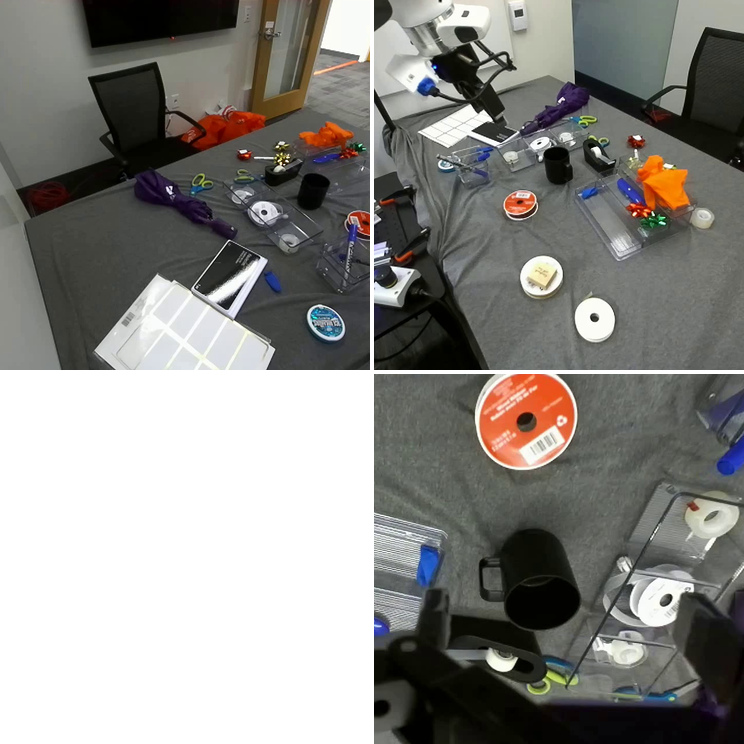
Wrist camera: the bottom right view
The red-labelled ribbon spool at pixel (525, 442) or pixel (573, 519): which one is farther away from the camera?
Pixel (573, 519)
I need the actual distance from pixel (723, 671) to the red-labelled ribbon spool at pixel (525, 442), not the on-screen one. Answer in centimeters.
34.1 centimeters
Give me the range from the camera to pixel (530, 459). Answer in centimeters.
44.6 centimeters
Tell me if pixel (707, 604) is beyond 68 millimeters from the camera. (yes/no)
Yes
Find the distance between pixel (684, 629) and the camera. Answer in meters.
0.166 meters
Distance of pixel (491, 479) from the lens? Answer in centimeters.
48.2 centimeters
